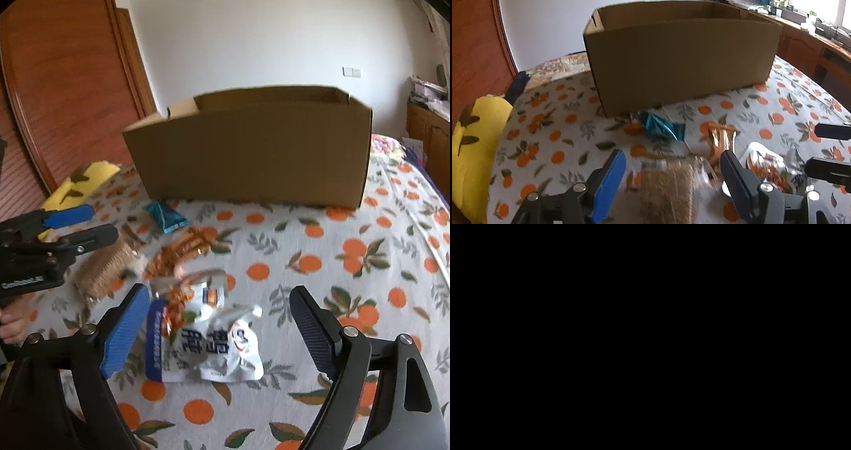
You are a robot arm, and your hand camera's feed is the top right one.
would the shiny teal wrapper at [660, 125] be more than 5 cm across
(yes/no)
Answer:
no
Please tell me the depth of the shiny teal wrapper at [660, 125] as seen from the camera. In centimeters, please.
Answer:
19.6 cm
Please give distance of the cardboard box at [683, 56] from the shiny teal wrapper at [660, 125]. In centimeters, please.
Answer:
8.8 cm
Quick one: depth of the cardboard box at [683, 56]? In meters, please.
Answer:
0.207 m
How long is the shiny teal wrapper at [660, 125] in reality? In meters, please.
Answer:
0.055 m
